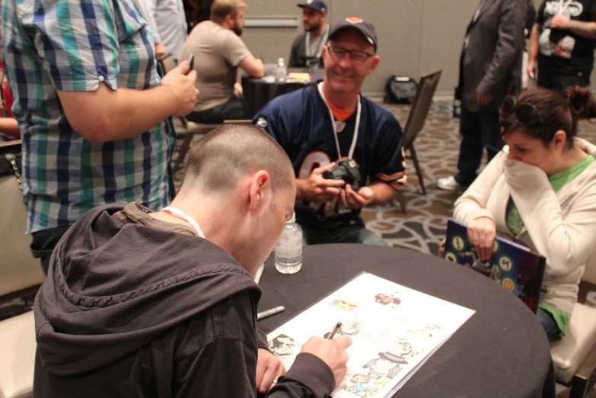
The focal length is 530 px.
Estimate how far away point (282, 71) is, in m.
4.207
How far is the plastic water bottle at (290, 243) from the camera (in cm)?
150.9
